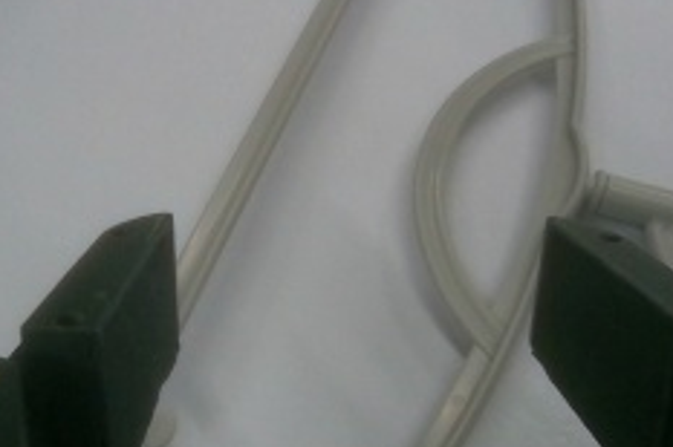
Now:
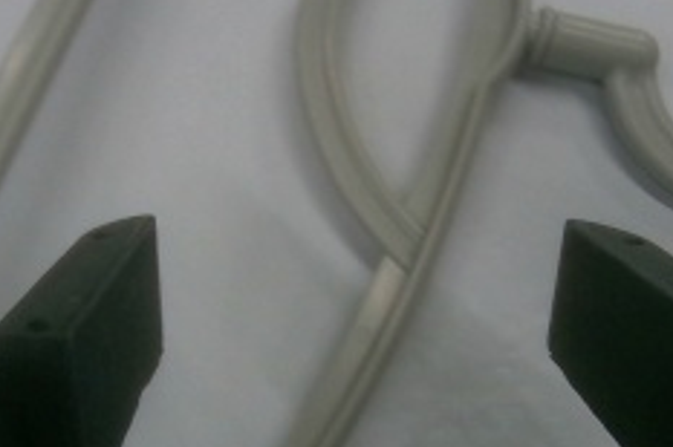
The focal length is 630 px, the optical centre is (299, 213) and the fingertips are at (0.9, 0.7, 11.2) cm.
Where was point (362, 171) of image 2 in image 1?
[455, 272]
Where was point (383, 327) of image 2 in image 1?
[471, 397]
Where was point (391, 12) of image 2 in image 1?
[484, 165]
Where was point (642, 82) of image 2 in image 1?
out of view
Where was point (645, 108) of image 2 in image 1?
out of view
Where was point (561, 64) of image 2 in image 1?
[612, 213]
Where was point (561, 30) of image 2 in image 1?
[612, 188]
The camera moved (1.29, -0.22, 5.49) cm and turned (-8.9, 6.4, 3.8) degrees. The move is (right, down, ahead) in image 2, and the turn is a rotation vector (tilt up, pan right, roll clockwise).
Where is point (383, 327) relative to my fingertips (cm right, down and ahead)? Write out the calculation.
Same point in image 1: (471, 397)
Lens distortion: small
Corrected for the turn = (471, 397) rotated by (8.9, -6.4, -3.8) degrees = (401, 283)
Disparity in y = 283 - 327 = -44 px
Pixels from centre = 283 - 213 = 70 px
Depth = (focal length × move down - pixels from centre × move ahead) / disparity = (630 × (-0.22) - 70 × 5.49) / (-44) = (-138.6 - 384.3) / (-44) = -522.9 / (-44) = 11.9 cm
Right of the camera = (x - centre x) × depth / focal length = (383 - 299) × 11.9 / 630 = 1.6 cm
Down from the camera = (y - centre y) × depth / focal length = (327 - 213) × 11.9 / 630 = 2.2 cm
From the fingertips = (right, down, depth) - fingertips = (1.6, 2.2, 11.9) - (0.9, 0.7, 11.2) = (0.7, 1.5, 0.7) cm
Would the fingertips close on that exact spot? maybe
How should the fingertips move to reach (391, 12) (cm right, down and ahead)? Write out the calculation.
Same point in image 1: (484, 165)
Lens distortion: small
Corrected for the turn = (484, 165) rotated by (8.9, -6.4, -3.8) degrees = (406, 57)
Disparity in y = 57 - 12 = 45 px
Pixels from centre = 57 - 213 = -156 px
Depth = (focal length × move down - pixels from centre × move ahead) / disparity = (630 × (-0.22) - (-156) × 5.49) / 45 = (-138.6 - (-856.44)) / 45 = 717.84 / 45 = 16.0 cm
Right of the camera = (x - centre x) × depth / focal length = (391 - 299) × 16.0 / 630 = 2.3 cm
Down from the camera = (y - centre y) × depth / focal length = (12 - 213) × 16.0 / 630 = -5.1 cm
From the fingertips = (right, down, depth) - fingertips = (2.3, -5.1, 16.0) - (0.9, 0.7, 11.2) = (1.4, -5.8, 4.8) cm
Would the fingertips close on that exact spot? no
